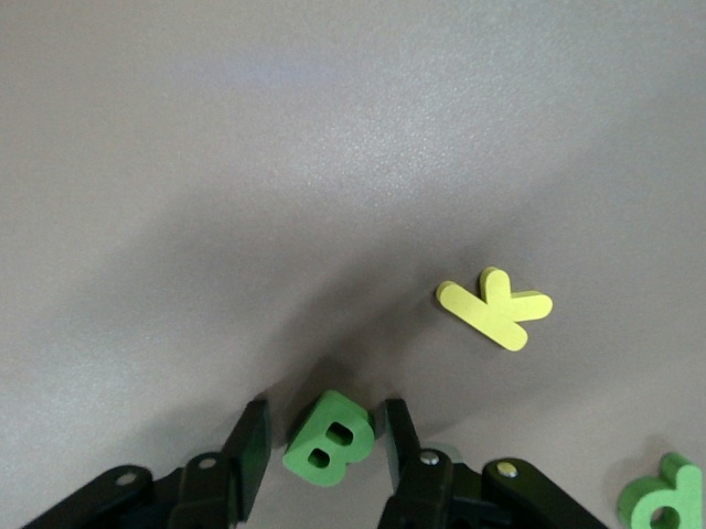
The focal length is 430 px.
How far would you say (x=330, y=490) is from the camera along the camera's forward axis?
158 mm

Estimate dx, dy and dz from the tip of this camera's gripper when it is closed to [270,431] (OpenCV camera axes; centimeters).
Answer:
(-2.0, 0.0, -0.9)

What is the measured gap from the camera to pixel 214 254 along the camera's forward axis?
147 mm

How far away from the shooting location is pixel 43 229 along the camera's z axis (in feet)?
0.483

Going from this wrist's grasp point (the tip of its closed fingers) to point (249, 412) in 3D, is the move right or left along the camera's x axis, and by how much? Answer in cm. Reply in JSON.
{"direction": "left", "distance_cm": 2.6}

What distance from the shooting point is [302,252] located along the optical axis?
146mm

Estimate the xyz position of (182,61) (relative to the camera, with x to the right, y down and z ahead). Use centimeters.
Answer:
(-5.7, -6.7, 13.9)

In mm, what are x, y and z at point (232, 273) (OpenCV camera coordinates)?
(-43, 3, 148)

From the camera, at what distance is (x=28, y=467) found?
159 mm

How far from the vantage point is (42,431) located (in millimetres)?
157

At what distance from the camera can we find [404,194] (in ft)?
0.469

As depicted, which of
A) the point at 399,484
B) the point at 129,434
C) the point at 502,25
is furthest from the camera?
the point at 129,434

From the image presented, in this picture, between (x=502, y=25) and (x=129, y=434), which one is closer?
(x=502, y=25)

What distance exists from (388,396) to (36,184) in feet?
0.468

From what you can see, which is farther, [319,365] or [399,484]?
[319,365]

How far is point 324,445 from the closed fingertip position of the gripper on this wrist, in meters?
0.016

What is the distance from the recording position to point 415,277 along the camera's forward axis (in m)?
0.147

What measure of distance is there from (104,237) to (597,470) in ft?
0.641

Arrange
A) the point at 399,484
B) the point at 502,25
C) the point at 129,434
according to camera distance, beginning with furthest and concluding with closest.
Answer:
the point at 129,434 → the point at 502,25 → the point at 399,484

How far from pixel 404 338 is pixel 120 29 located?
14.0 cm

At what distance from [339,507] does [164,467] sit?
0.067 m

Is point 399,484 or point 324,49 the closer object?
point 399,484

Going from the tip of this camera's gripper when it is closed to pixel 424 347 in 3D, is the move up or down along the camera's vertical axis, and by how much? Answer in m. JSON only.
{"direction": "up", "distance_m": 0.031}

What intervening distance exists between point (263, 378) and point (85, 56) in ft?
0.405

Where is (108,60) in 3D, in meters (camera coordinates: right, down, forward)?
(-0.081, -0.068, 0.139)

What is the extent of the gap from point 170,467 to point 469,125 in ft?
0.534

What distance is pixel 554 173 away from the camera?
14.1 cm
